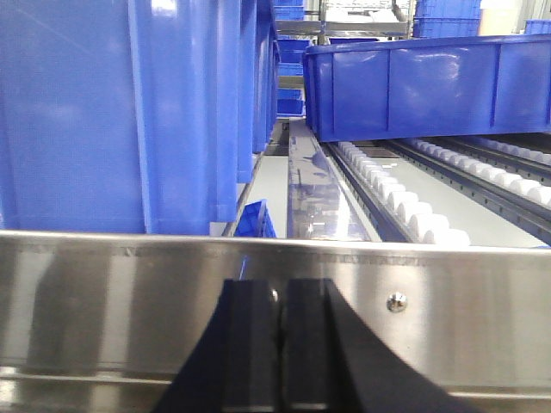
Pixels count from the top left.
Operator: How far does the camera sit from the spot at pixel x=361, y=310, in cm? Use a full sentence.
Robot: From the viewpoint of this photo, the spot at pixel x=361, y=310 is 19.7 cm away.
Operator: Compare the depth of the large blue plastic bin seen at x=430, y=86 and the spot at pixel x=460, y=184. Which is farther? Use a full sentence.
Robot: In this photo, of the large blue plastic bin seen at x=430, y=86 and the spot at pixel x=460, y=184, the more distant one is the large blue plastic bin seen at x=430, y=86.
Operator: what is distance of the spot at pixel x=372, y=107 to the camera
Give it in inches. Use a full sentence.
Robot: In this image, the depth of the spot at pixel x=372, y=107 is roughly 30.5 in.
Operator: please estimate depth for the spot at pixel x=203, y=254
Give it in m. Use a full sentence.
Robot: The estimated depth of the spot at pixel x=203, y=254 from the camera is 0.197 m.
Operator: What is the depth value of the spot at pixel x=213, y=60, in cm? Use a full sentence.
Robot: Along the camera's viewing axis, the spot at pixel x=213, y=60 is 22.6 cm out.
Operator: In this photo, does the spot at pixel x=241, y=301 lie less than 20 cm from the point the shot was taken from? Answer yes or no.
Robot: Yes.
